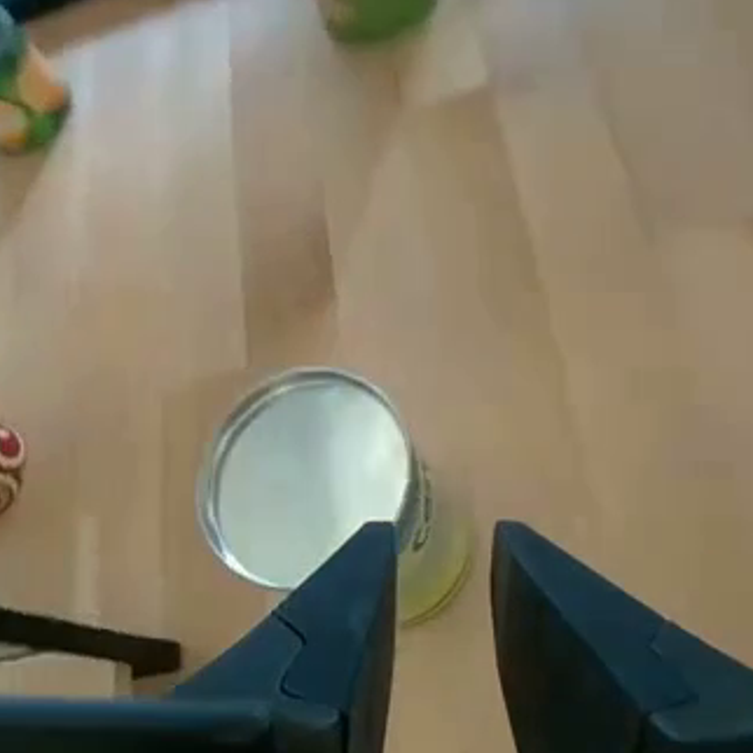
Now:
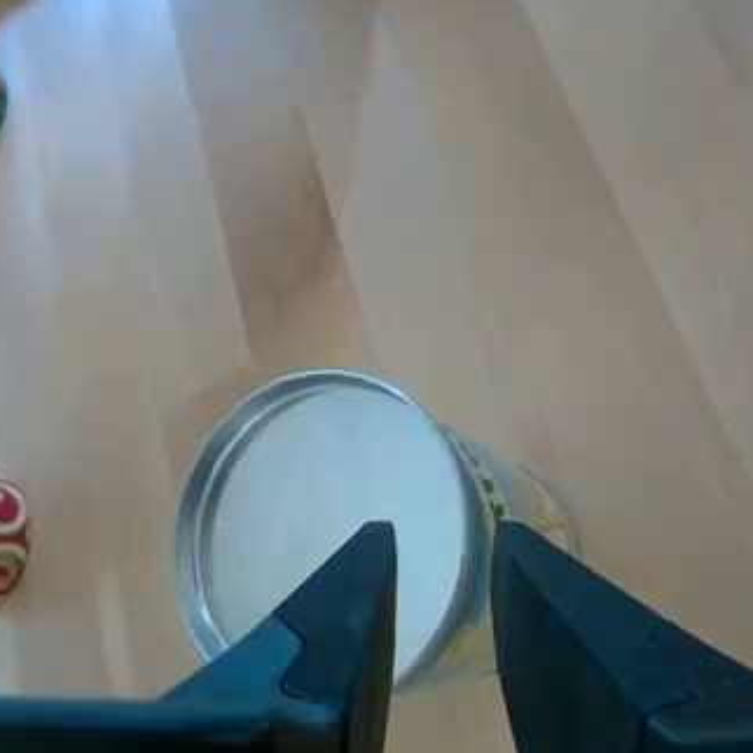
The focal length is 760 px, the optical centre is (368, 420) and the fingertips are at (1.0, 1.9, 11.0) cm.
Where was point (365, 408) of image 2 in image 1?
[351, 403]
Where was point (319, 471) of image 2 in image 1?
[311, 441]
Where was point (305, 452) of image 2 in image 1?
[303, 426]
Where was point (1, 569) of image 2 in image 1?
out of view
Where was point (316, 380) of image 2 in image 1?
[320, 375]
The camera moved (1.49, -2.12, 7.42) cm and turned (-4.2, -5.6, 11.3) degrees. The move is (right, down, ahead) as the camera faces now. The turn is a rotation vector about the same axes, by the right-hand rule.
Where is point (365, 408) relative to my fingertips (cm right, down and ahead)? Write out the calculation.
Same point in image 1: (351, 403)
Lens distortion: small
With the camera's turn undone = (351, 403) rotated by (4.2, 5.6, -11.3) degrees = (416, 344)
Disparity in y = 344 - 408 = -64 px
Pixels from centre = 344 - 420 = -76 px
Depth = (focal length * move down - pixels from centre * move ahead) / disparity = (760 * (-2.12) - (-76) * 7.42) / (-64) = (-1611.2 - (-563.92)) / (-64) = -1047.28 / (-64) = 16.4 cm
Right of the camera = (x - centre x) * depth / focal length = (365 - 368) * 16.4 / 760 = -0.1 cm
Down from the camera = (y - centre y) * depth / focal length = (408 - 420) * 16.4 / 760 = -0.3 cm
From the fingertips = (right, down, depth) - fingertips = (-0.1, -0.3, 16.4) - (1.0, 1.9, 11.0) = (-1.1, -2.2, 5.4) cm
Would the fingertips close on that exact spot? no
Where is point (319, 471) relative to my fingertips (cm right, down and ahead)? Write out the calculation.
Same point in image 1: (311, 441)
Lens distortion: small
With the camera's turn undone = (311, 441) rotated by (4.2, 5.6, -11.3) degrees = (385, 389)
Disparity in y = 389 - 471 = -82 px
Pixels from centre = 389 - 420 = -31 px
Depth = (focal length * move down - pixels from centre * move ahead) / disparity = (760 * (-2.12) - (-31) * 7.42) / (-82) = (-1611.2 - (-230.02)) / (-82) = -1381.18 / (-82) = 16.8 cm
Right of the camera = (x - centre x) * depth / focal length = (319 - 368) * 16.8 / 760 = -1.1 cm
Down from the camera = (y - centre y) * depth / focal length = (471 - 420) * 16.8 / 760 = 1.1 cm
From the fingertips = (right, down, depth) - fingertips = (-1.1, 1.1, 16.8) - (1.0, 1.9, 11.0) = (-2.1, -0.8, 5.8) cm
Would the fingertips close on that exact spot? no
